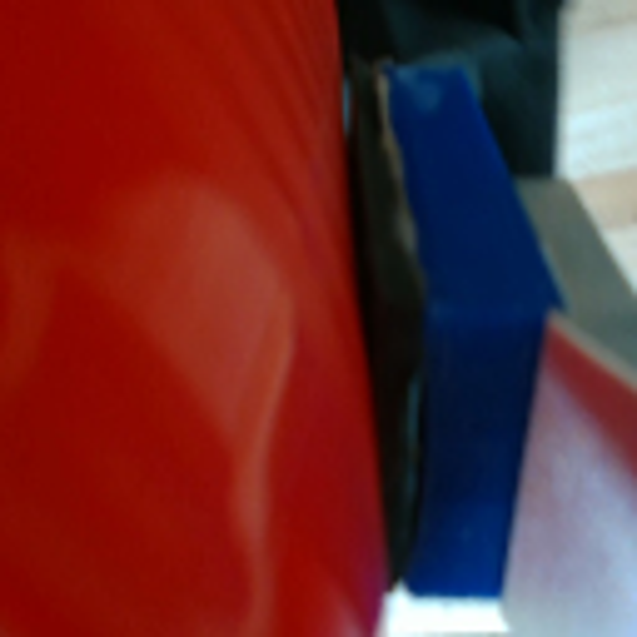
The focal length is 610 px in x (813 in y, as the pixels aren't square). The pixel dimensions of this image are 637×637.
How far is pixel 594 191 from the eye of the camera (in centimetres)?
60.3

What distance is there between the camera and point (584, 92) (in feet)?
1.907

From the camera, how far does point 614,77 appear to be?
22.61 inches

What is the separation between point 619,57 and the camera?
1.869ft

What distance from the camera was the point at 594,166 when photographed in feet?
1.959
